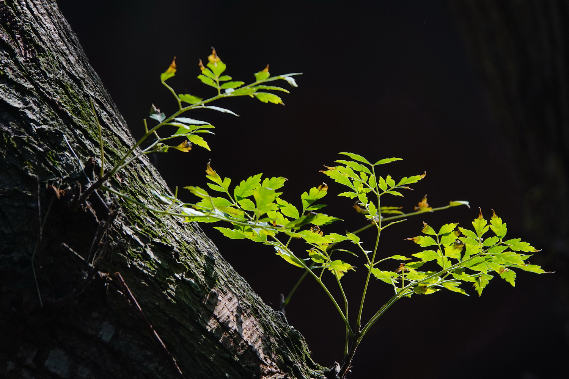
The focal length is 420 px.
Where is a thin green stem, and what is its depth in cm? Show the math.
Location: (373, 259)
Endpoints: (359, 331), (375, 168)
Apparent span = √((375 − 359)² + (331 − 168)²) = 164 px
Physical span ≈ 15.9 cm
Depth = focal length × physical span ÷ apparent span = 420 × 15.9 ÷ 164 = 40.7 cm
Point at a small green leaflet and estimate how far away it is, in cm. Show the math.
Location: (191, 121)
Endpoints: (174, 118), (210, 124)
Apparent span = √((210 − 174)² + (124 − 118)²) = 36 px
Physical span ≈ 2.5 cm
Depth = focal length × physical span ÷ apparent span = 420 × 2.5 ÷ 36 = 29.2 cm
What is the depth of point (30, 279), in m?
0.29
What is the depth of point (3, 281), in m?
0.29
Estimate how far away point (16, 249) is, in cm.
29.3
